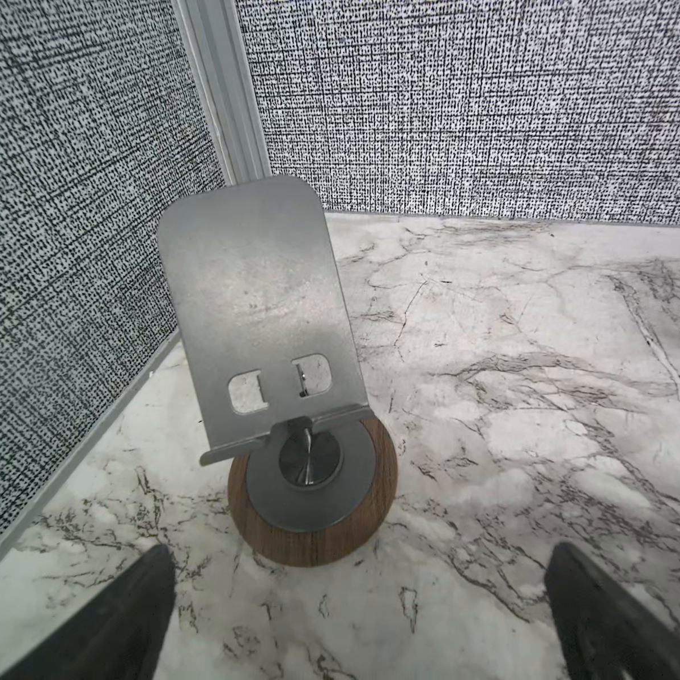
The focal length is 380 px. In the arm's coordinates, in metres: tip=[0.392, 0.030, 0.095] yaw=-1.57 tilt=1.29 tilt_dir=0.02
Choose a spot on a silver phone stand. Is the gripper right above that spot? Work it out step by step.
Silver phone stand: pixel (263, 305)
Going straight down, the gripper lands at: (372, 658)
Gap right in the image ≈ -0.036 m
Gap up in the image ≈ 0.093 m
Image right, in the arm's axes = (cos(yaw), sin(yaw)) = (cos(-1.57), sin(-1.57)) = (0.001, -1.000)
Image up, in the arm's axes = (-sin(yaw), cos(yaw)) = (1.000, 0.001)
Move = gap right * image right + gap up * image up = -0.036 * (0.001, -1.000) + 0.093 * (1.000, 0.001) = (0.093, 0.036) m
New position = tip + move = (0.392, 0.030) + (0.093, 0.036) = (0.485, 0.066) m
Distance to move = sqrt(0.093^2 + 0.036^2) = 0.100 m
Lined up (within 0.02 m)? 0.100 >= 0.02, so no
